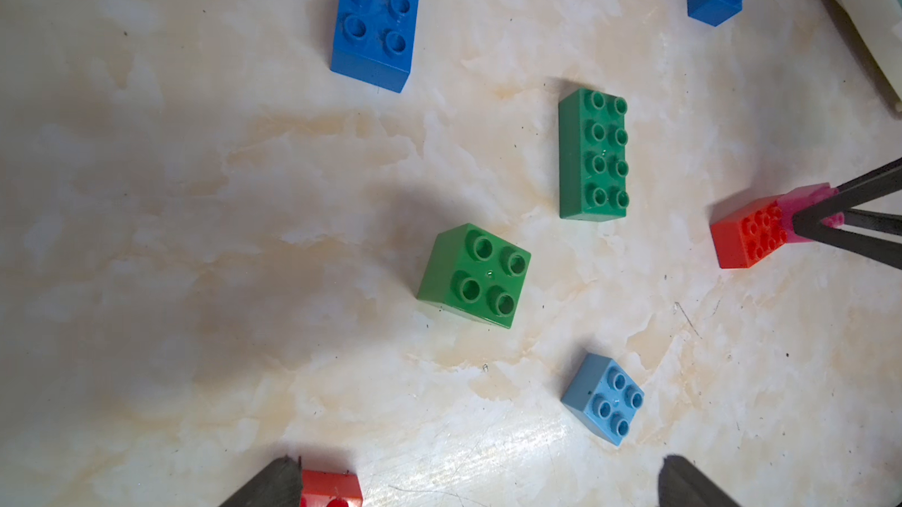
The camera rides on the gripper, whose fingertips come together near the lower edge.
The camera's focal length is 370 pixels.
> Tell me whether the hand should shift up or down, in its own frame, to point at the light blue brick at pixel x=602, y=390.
Down
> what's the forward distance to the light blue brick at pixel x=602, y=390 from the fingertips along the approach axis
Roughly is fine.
9 centimetres
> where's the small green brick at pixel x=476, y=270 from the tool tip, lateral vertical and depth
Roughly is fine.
Right by 0 centimetres, up by 2 centimetres, forward by 7 centimetres
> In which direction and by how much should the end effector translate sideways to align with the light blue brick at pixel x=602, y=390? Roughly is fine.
Right by 7 centimetres
